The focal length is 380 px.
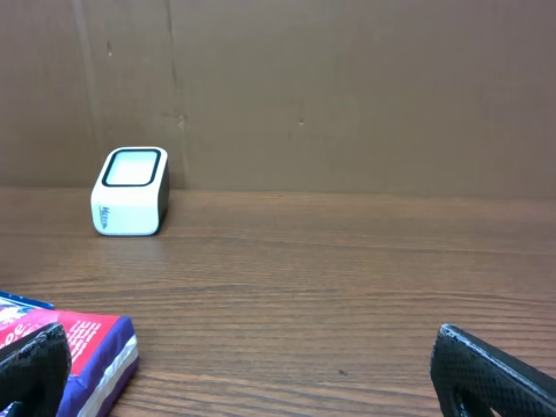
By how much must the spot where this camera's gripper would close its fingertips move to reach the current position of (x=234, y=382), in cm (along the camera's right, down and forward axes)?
(-2.7, 10.4, 20.1)

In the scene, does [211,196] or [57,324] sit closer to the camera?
[57,324]

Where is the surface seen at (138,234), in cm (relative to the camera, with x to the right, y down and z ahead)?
(-18.7, 3.5, 49.1)

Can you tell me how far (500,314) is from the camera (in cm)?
38.0

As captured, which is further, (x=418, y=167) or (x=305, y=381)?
(x=418, y=167)

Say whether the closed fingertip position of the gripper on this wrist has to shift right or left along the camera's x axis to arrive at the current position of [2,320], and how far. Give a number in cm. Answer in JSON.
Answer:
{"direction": "left", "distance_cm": 20.1}

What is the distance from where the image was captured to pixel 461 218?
0.562 meters

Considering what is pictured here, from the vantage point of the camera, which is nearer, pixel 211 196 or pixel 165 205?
pixel 165 205

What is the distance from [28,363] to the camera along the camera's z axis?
0.074 meters

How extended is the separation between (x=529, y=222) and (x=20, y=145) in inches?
31.96

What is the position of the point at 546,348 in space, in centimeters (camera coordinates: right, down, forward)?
(23.1, 12.1, 34.2)

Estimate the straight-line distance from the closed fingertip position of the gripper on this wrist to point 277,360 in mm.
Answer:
242

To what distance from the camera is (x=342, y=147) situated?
0.606 meters

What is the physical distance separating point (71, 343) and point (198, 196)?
38.0cm

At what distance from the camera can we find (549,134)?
0.591 meters

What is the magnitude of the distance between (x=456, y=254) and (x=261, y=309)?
0.259 m

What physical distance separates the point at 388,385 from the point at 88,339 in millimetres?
229

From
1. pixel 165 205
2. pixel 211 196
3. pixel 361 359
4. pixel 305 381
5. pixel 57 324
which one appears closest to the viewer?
pixel 57 324

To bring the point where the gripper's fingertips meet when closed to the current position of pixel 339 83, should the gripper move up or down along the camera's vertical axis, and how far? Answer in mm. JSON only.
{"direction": "up", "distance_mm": 219}

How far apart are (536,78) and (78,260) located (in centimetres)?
66.7

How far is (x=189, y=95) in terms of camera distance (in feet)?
1.891

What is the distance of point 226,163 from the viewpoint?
2.042ft

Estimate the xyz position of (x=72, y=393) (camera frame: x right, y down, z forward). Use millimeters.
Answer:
(-127, 114, 221)

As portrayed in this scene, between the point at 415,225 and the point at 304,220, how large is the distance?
154 mm

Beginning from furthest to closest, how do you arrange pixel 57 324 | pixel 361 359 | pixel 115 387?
1. pixel 361 359
2. pixel 115 387
3. pixel 57 324

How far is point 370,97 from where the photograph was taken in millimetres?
573

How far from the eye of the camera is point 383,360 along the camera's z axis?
322 millimetres
